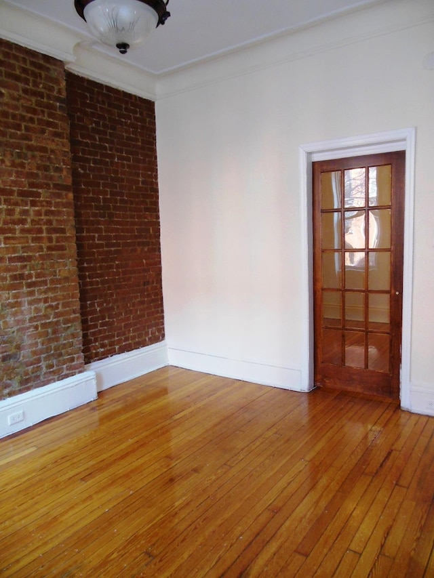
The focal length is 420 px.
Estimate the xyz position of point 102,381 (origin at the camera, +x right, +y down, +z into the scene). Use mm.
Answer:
(-1191, 956, 4383)

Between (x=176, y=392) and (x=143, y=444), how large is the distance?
1051 millimetres

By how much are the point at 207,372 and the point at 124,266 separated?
4.96 feet

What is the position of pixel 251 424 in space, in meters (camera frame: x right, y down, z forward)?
(0.28, 1.11, 3.48)

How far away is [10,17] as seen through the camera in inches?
130

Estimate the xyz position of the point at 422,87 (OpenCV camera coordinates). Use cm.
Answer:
(160, -157, 328)

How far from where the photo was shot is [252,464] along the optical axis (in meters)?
2.89

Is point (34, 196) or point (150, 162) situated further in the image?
point (150, 162)

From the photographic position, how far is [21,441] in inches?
131

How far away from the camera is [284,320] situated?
13.8 feet

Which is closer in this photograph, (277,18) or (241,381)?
(277,18)

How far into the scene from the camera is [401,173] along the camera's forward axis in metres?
3.56

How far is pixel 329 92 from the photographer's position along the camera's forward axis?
371cm

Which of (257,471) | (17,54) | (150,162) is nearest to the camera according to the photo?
(257,471)

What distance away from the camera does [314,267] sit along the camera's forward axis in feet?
13.4

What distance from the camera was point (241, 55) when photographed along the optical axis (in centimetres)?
414

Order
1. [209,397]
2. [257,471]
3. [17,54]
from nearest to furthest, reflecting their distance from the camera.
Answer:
[257,471], [17,54], [209,397]

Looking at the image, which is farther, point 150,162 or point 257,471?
point 150,162

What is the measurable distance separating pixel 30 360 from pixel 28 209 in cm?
128

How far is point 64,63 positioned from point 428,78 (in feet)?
9.97

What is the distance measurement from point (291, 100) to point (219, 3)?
105 cm

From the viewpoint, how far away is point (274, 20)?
3.57 meters

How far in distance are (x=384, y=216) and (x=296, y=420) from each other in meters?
1.91
